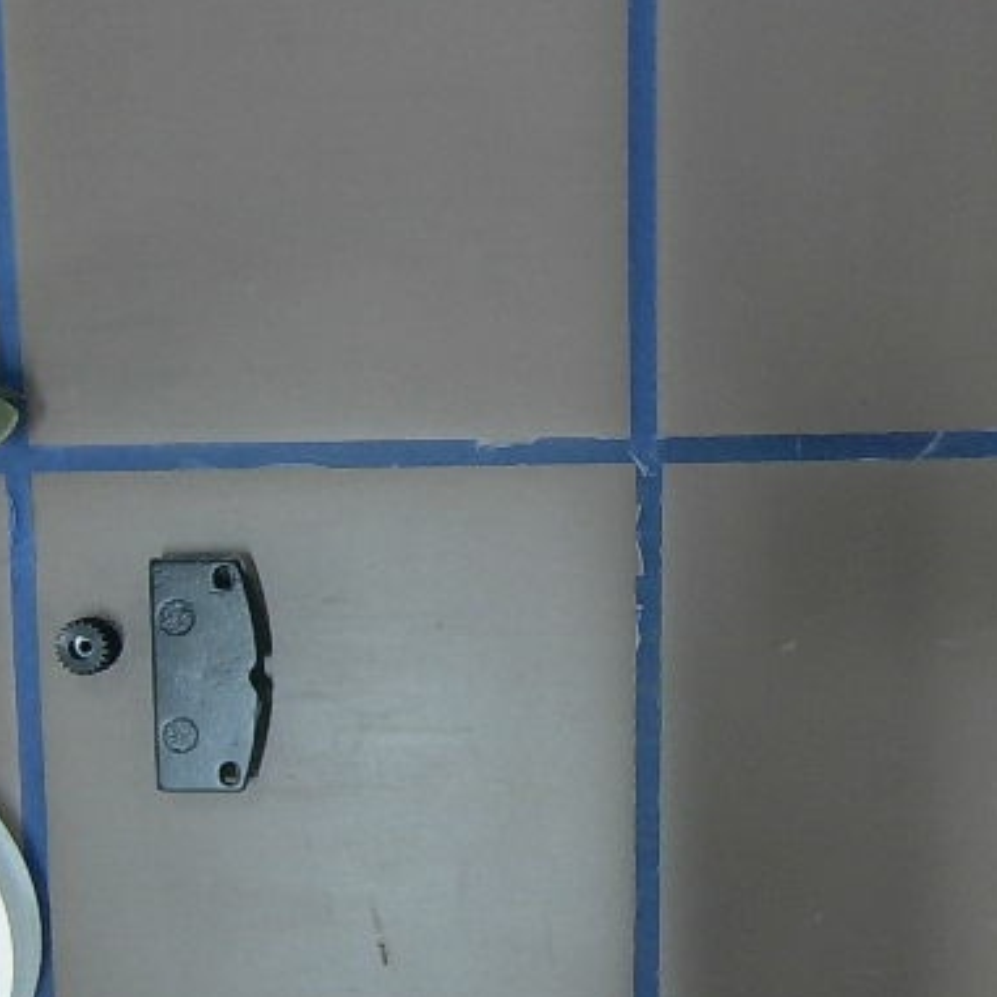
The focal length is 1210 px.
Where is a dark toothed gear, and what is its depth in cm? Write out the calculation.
Location: (90, 642)
Opposite edges: (56, 646), (121, 646)
Span in pixels = 121 - 56 = 65 px
Actual span ~ 2.4 cm
Distance from the camera = focal length * actual span / span in pixels = 1210 * 2.4 / 65 = 44.7 cm
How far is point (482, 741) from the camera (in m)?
0.464
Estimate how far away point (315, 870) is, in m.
0.474
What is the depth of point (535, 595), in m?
0.456
